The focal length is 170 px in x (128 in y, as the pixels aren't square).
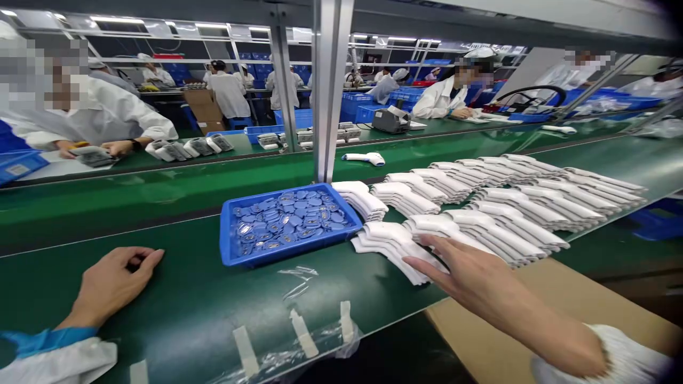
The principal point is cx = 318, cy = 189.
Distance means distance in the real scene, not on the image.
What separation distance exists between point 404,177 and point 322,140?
273 millimetres

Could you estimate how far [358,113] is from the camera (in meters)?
2.323

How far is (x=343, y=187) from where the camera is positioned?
0.433m

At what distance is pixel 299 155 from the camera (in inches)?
29.43

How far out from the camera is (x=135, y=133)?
2.895ft

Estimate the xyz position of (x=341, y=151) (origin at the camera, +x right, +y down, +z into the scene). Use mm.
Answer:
(137, -310, 1013)

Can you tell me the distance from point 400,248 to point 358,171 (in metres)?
0.434

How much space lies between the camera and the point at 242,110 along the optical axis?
294.5 cm

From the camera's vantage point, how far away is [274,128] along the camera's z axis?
869mm

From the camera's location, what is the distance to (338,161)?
0.702 meters

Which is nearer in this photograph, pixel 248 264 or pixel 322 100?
pixel 322 100

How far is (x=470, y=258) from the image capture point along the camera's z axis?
191mm

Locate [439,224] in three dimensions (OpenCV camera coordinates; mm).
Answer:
(234, 90, 324)

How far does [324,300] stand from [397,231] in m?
0.200

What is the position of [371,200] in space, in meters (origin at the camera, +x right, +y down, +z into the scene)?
(0.122, 0.033, 0.382)

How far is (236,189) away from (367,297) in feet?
2.185

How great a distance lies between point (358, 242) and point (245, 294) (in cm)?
22.8

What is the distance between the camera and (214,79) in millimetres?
2556

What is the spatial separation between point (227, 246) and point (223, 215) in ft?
0.292
